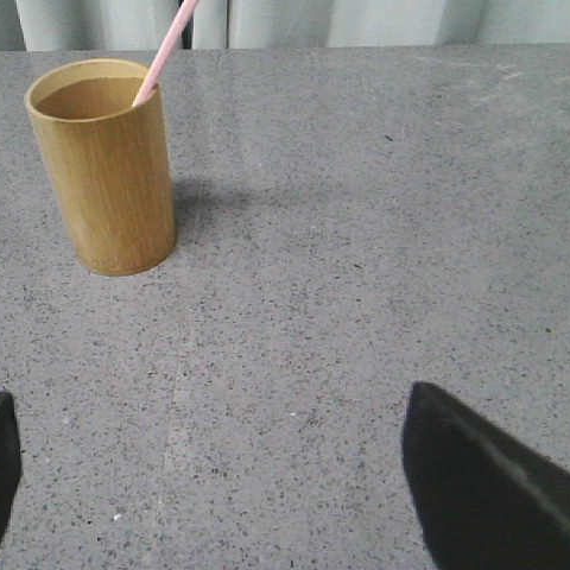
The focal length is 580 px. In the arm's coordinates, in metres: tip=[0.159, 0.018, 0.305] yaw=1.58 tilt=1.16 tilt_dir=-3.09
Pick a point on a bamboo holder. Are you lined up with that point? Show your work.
Bamboo holder: pixel (101, 143)
Going straight down, the gripper lands: below the image
Error right in the image: about -0.076 m
Error up in the image: about 0.240 m
Image right, in the arm's axes = (cos(yaw), sin(yaw)) = (cos(1.58), sin(1.58)) = (-0.009, 1.000)
Image up, in the arm's axes = (-sin(yaw), cos(yaw)) = (-1.000, -0.009)
Move = error right * image right + error up * image up = -0.076 * (-0.009, 1.000) + 0.240 * (-1.000, -0.009) = (-0.239, -0.078) m
New position = tip + move = (0.159, 0.018) + (-0.239, -0.078) = (-0.080, -0.060) m
Length of the move = sqrt((-0.239)^2 + (-0.078)^2) = 0.251 m
Lined up (within 0.02 m)? 0.251 >= 0.02, so no
